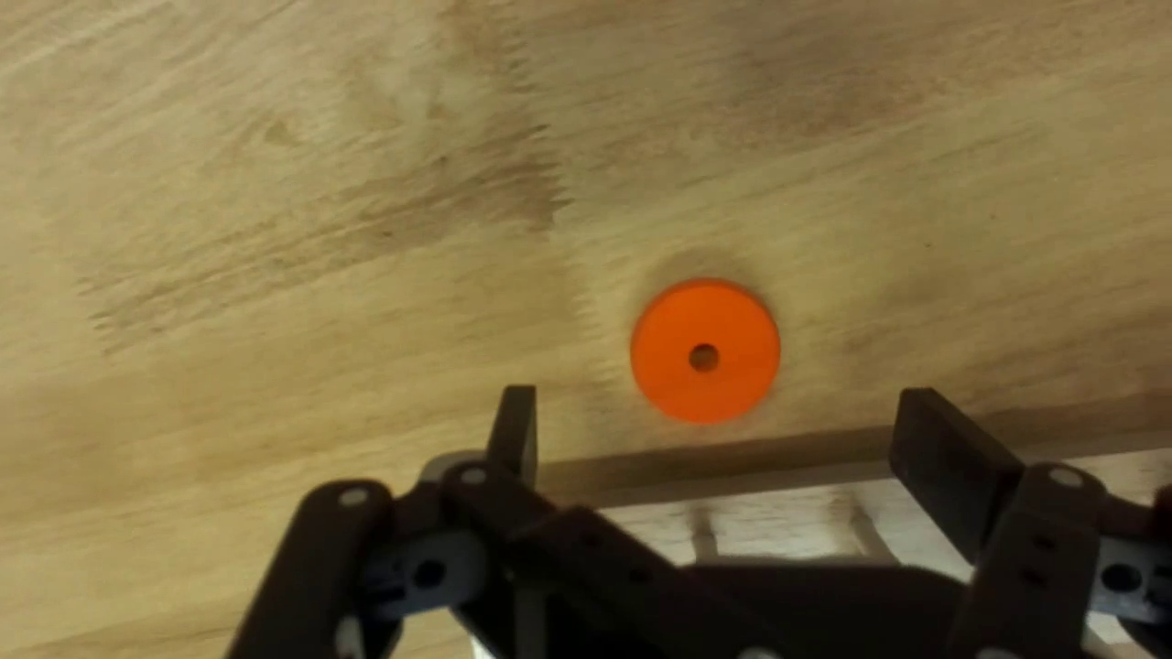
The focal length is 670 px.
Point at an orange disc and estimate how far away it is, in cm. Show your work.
Pixel: (673, 353)
Edges: (630, 351), (780, 351)
Span in the image = 780 − 630 = 150 px
Physical span ≈ 3.8 cm
Distance from the camera = focal length × physical span / span in the image = 670 × 3.8 / 150 = 17.0 cm
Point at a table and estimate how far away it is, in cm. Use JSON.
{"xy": [275, 367], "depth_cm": 18.5}
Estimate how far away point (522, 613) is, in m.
0.097
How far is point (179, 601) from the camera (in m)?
0.204
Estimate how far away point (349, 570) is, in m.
0.091
